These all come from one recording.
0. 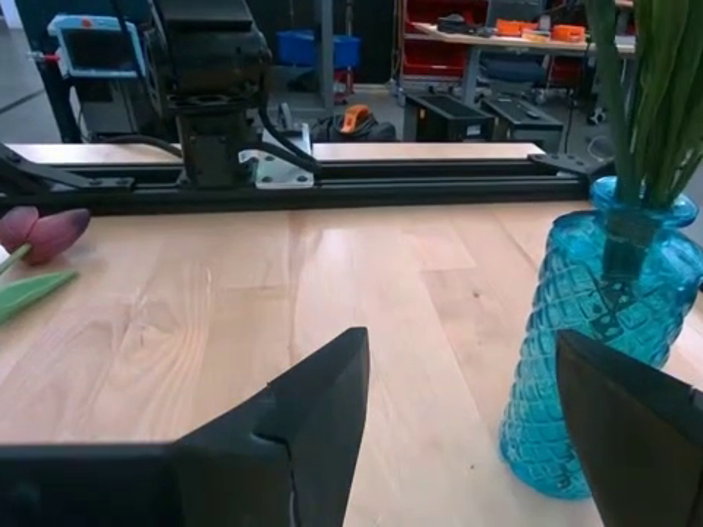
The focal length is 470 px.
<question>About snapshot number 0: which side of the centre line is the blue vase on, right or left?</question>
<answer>Right.</answer>
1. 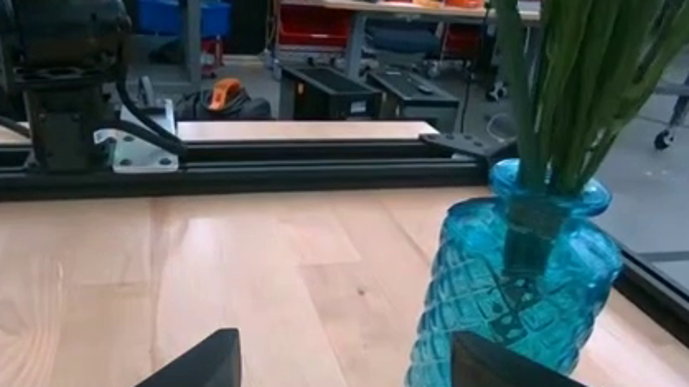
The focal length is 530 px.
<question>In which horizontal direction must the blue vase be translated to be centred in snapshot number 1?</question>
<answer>Left.</answer>
